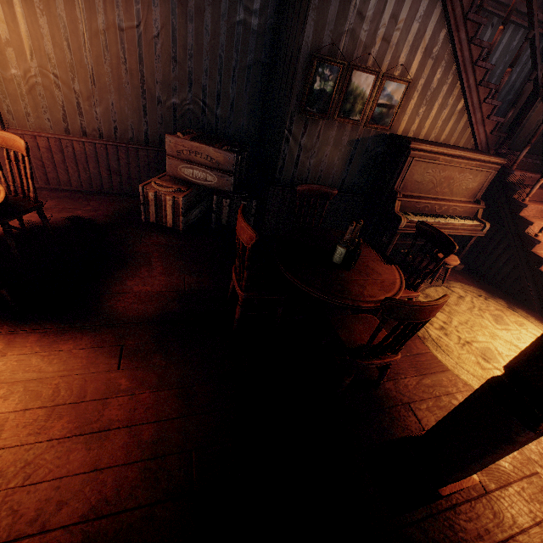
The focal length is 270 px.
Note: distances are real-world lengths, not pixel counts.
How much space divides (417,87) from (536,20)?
171 centimetres

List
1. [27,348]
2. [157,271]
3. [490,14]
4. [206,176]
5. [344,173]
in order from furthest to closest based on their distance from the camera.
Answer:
[490,14]
[344,173]
[206,176]
[157,271]
[27,348]

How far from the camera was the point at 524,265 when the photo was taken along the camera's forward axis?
452 centimetres

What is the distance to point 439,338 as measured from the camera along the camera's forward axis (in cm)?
340

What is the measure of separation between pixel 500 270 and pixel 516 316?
1105mm

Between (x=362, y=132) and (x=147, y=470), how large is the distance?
4.64 meters

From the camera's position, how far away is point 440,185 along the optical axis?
4.36 meters

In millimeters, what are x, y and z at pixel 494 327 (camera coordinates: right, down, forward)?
(3132, 782, 3818)

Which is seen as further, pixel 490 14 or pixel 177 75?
pixel 490 14

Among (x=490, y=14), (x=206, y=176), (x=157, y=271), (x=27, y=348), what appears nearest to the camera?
(x=27, y=348)

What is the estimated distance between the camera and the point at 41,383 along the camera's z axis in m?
2.12

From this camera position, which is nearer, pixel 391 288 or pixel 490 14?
pixel 391 288

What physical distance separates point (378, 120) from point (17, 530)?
5338mm

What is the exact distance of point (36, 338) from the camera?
2391mm

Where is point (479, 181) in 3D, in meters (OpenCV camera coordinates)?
(3.48, -1.50, 4.54)

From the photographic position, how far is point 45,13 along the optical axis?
3.38m

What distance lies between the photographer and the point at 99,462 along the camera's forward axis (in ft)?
5.89

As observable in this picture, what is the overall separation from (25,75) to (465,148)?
21.6 feet

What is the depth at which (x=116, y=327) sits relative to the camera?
2.64 m

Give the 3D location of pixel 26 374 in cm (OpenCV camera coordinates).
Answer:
(-193, 81, 214)

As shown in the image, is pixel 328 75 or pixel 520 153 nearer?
pixel 328 75

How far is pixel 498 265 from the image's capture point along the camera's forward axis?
4906 millimetres

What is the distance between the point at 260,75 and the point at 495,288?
5.38m
